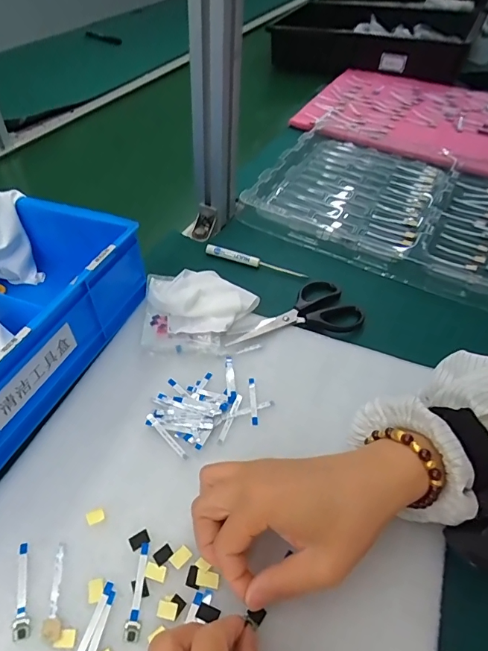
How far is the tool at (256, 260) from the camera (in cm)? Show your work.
Edges: (205, 248), (307, 277)
Real span across the view ≈ 13.2 cm
Span in the image = √((307 - 205)² + (277 - 248)²) = 106 px
Focal length ≈ 420 px
Distance = focal length × real span / span in the image = 420 × 13.2 / 106 = 52.3 cm
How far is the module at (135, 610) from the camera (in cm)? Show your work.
Edges: (146, 542), (130, 642)
Real span across the view ≈ 6.9 cm
Span in the image = √((146 - 130)² + (642 - 542)²) = 101 px
Distance = focal length × real span / span in the image = 420 × 6.9 / 101 = 28.7 cm
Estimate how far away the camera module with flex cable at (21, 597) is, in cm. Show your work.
Edges: (21, 543), (21, 640)
Real span across the view ≈ 6.5 cm
Span in the image = 640 - 543 = 97 px
Distance = focal length × real span / span in the image = 420 × 6.5 / 97 = 28.1 cm
